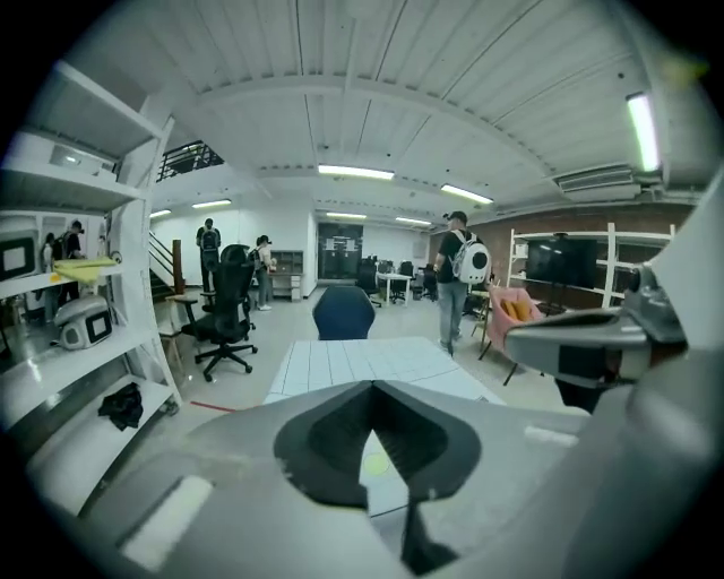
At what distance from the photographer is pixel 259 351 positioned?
169.3 cm

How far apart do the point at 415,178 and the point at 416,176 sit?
0.139ft

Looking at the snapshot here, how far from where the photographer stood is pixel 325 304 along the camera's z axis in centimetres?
117.1

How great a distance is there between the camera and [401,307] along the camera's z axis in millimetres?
4135

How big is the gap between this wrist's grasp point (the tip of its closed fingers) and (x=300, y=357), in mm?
551

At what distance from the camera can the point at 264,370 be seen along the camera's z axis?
1.388 m

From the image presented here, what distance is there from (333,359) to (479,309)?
12.135ft

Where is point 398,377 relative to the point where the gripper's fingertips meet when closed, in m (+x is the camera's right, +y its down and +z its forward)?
(0.091, 0.201, 0.392)

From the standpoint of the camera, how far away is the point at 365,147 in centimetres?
212.2

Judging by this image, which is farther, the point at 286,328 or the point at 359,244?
the point at 359,244

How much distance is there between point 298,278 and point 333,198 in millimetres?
2415

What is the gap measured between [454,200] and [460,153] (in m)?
1.981

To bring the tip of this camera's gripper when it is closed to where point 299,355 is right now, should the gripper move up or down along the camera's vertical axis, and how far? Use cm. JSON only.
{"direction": "down", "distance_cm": 16.5}

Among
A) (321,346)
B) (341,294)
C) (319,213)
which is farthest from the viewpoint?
(319,213)

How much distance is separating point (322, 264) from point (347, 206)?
6.433 feet

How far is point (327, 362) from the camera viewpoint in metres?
0.561

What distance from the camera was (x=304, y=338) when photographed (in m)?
2.177

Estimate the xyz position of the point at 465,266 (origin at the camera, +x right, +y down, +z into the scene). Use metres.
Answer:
(0.974, -0.298, 1.544)

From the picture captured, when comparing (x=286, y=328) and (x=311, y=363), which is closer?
(x=311, y=363)

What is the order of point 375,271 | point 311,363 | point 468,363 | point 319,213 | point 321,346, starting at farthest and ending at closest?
point 319,213 > point 375,271 > point 468,363 > point 321,346 > point 311,363

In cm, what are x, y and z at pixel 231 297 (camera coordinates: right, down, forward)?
(-111.4, 1.4, 118.2)

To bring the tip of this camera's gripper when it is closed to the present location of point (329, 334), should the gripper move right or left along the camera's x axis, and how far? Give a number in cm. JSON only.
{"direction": "left", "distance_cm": 27.4}

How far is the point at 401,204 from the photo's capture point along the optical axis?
4511 millimetres

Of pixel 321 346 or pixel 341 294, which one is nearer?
pixel 321 346

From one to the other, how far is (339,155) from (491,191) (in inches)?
125.10

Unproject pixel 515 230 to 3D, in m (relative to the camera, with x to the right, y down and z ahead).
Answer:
(3.498, -1.570, 3.133)

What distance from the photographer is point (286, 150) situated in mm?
2091
